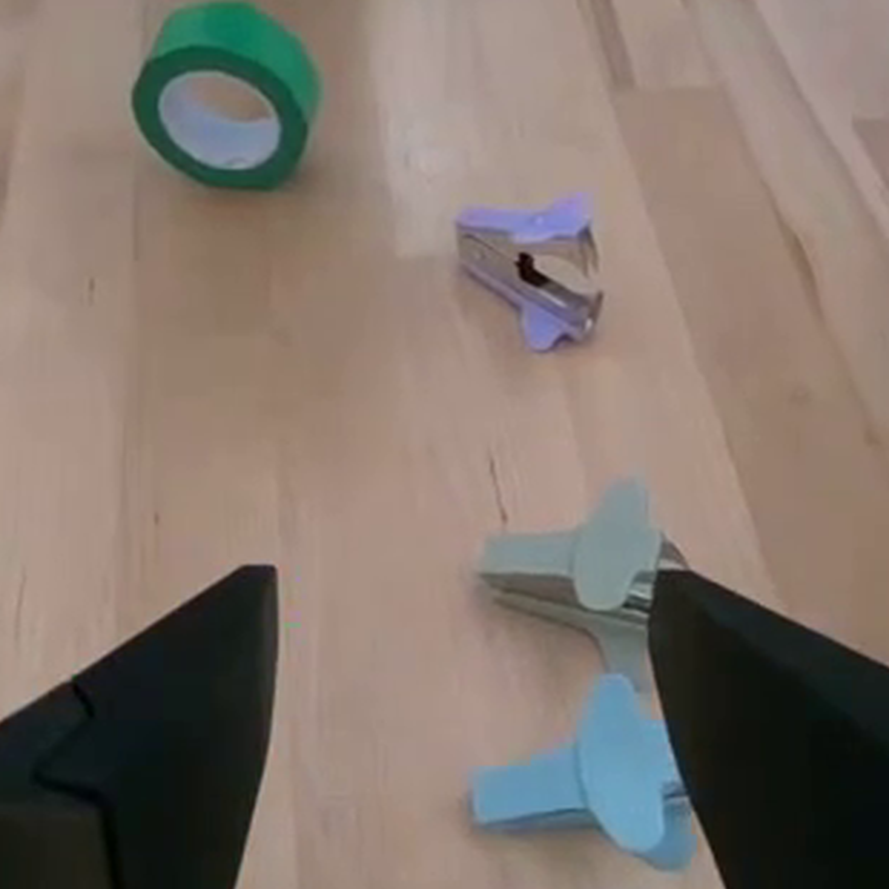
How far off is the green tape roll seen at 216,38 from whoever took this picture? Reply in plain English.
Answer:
The range from the camera to the green tape roll seen at 216,38 is 299 mm.
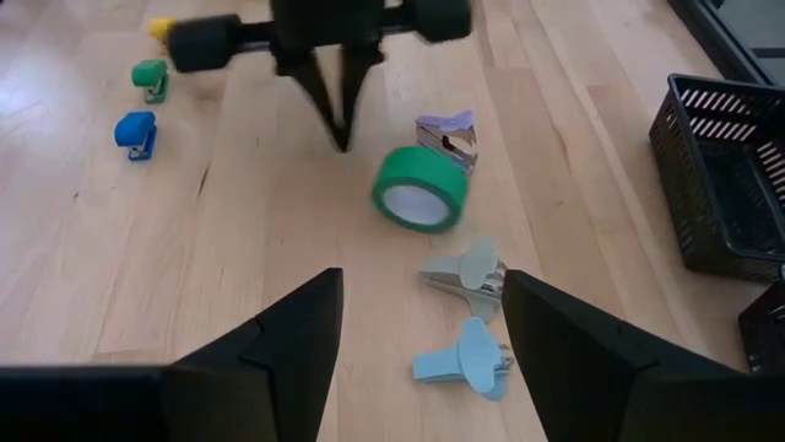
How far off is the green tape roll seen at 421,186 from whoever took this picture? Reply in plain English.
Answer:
The range from the camera to the green tape roll seen at 421,186 is 248 mm.
